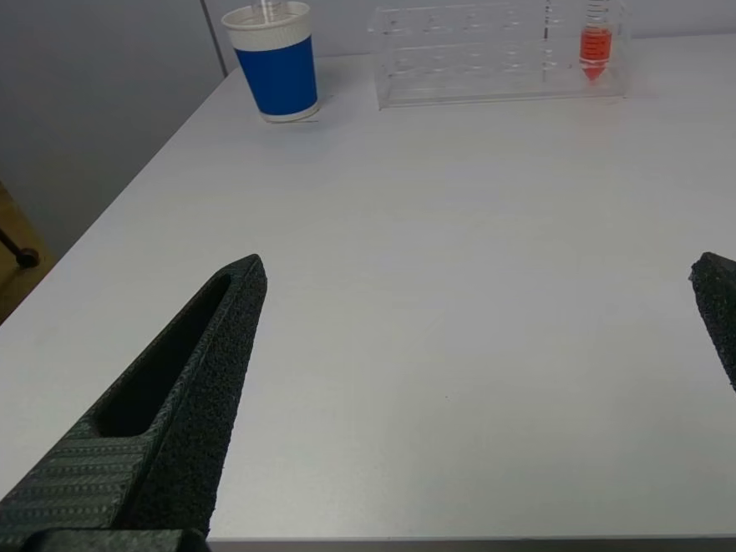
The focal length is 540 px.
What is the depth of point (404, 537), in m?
0.209
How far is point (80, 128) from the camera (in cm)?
81.0
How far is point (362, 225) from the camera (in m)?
0.375
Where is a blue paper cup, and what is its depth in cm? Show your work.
Pixel: (272, 43)
Endpoints: (266, 21), (278, 121)
Apparent size = √((278 - 266)² + (121 - 21)²) = 101 px
True size ≈ 9.1 cm
Distance from the camera = focal length · true size / apparent size = 540 · 9.1 / 101 = 48.7 cm
